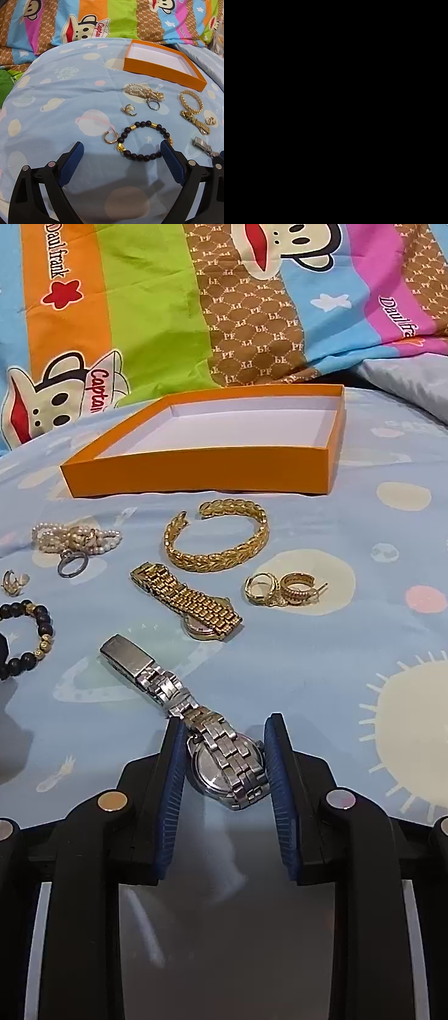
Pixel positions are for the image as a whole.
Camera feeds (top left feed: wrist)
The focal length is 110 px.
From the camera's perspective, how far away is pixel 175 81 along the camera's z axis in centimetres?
19.8

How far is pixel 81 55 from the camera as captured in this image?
265mm

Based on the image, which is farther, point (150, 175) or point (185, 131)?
point (185, 131)

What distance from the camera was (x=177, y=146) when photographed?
4.62 inches

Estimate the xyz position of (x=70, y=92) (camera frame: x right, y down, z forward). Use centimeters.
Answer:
(-7.2, -3.4, 17.2)

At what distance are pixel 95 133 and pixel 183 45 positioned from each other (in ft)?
2.003

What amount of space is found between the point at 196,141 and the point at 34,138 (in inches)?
9.07

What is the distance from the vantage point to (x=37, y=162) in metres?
0.099

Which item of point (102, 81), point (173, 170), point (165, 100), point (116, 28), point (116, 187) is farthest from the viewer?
point (116, 28)

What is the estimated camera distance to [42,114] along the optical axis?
0.143 m

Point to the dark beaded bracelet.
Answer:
[145, 139]

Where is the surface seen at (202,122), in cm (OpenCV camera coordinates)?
(15.6, 1.9, 13.4)

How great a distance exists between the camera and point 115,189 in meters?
0.090

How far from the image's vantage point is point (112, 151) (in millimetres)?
116

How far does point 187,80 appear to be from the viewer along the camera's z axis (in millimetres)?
184

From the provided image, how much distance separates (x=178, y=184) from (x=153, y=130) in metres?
0.081

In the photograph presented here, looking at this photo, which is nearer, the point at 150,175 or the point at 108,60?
the point at 150,175

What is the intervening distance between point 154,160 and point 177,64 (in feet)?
1.049

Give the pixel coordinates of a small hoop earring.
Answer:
(111, 137)
